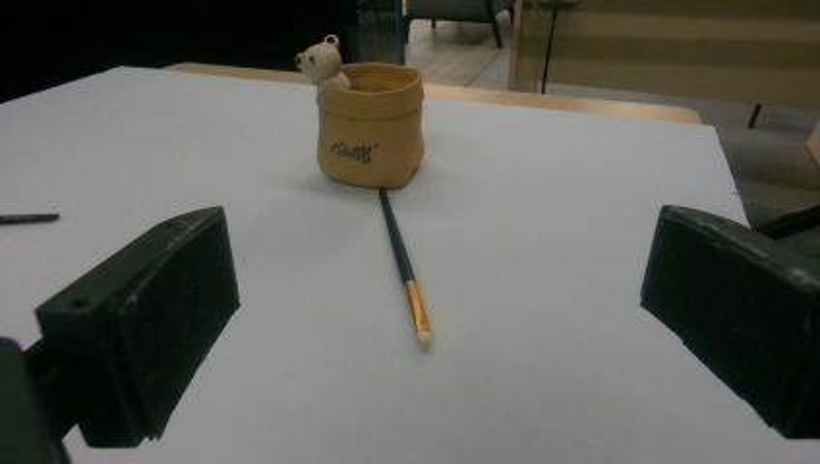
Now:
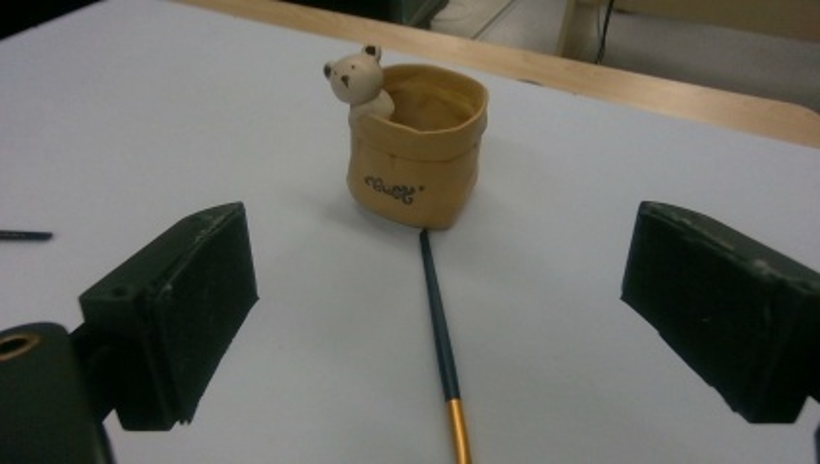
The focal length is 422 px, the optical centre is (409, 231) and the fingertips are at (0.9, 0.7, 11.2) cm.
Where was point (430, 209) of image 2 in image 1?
[385, 167]
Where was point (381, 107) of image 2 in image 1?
[341, 82]
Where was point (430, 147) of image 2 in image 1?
[380, 106]
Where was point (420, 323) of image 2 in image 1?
[382, 254]
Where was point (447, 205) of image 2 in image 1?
[399, 163]
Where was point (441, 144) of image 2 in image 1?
[388, 102]
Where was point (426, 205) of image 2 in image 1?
[381, 163]
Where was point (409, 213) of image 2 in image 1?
[368, 174]
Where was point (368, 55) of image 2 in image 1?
[329, 43]
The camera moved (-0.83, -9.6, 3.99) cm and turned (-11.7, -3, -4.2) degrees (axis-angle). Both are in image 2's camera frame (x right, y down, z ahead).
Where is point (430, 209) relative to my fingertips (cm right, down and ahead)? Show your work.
In image 1: (385, 167)
Lens distortion: small
Without the rotation = (385, 167) rotated by (11.7, 3, 4.2) degrees = (415, 74)
Parallax in y = 74 - 209 = -135 px
Pixels from centre = 74 - 231 = -157 px
Depth = (focal length * move down - pixels from centre * move ahead) / parallax = (422 * (-9.6) - (-157) * 3.99) / (-135) = (-4051.2 - (-626.43)) / (-135) = -3424.77 / (-135) = 25.4 cm
Right of the camera = (x - centre x) * depth / focal length = (430 - 409) * 25.4 / 422 = 1.3 cm
Down from the camera = (y - centre y) * depth / focal length = (209 - 231) * 25.4 / 422 = -1.3 cm
Offset = (right, down, depth) - fingertips = (1.3, -1.3, 25.4) - (0.9, 0.7, 11.2) = (0.4, -2.0, 14.2) cm
Between the fingers? no
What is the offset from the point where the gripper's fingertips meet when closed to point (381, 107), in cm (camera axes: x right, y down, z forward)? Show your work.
In image 1: (341, 82)
Lens distortion: small
Without the rotation = (341, 82) rotated by (11.7, 3, 4.2) degrees = (373, -27)
Parallax in y = -27 - 107 = -134 px
Pixels from centre = -27 - 231 = -258 px
Depth = (focal length * move down - pixels from centre * move ahead) / parallax = (422 * (-9.6) - (-258) * 3.99) / (-134) = (-4051.2 - (-1029.42)) / (-134) = -3021.78 / (-134) = 22.6 cm
Right of the camera = (x - centre x) * depth / focal length = (381 - 409) * 22.6 / 422 = -1.5 cm
Down from the camera = (y - centre y) * depth / focal length = (107 - 231) * 22.6 / 422 = -6.6 cm
Offset = (right, down, depth) - fingertips = (-1.5, -6.6, 22.6) - (0.9, 0.7, 11.2) = (-2.4, -7.3, 11.4) cm
Between the fingers? no
